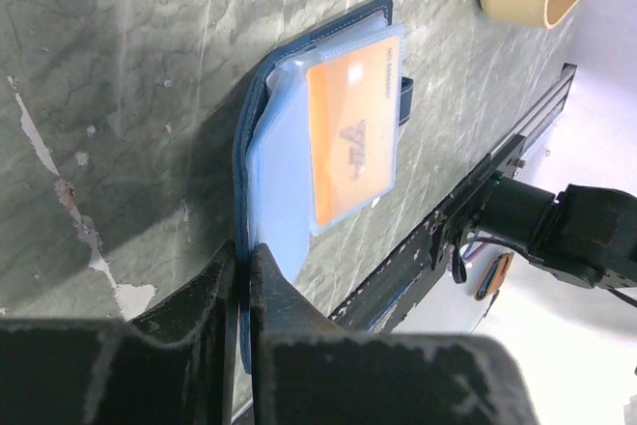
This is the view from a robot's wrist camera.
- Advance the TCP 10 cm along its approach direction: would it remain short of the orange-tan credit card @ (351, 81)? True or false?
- false
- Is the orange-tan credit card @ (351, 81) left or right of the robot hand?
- right
